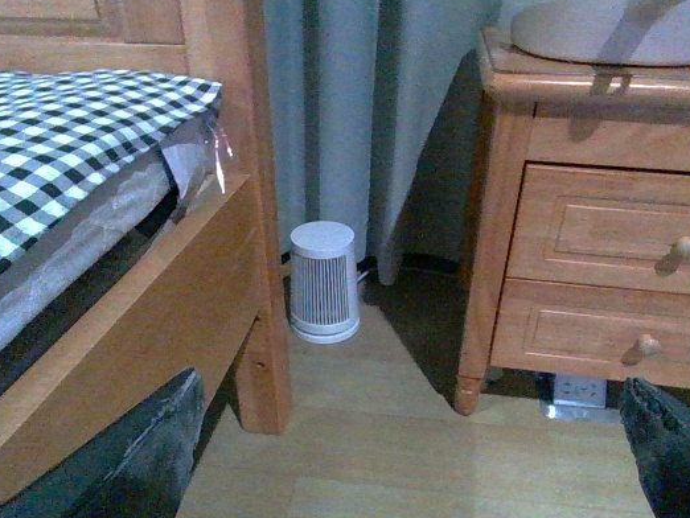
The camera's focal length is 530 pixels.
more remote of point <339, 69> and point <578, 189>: Point <339, 69>.
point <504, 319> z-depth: 66.7 centimetres.
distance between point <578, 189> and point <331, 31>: 45.8 centimetres.
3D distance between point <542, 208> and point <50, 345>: 49.1 centimetres.
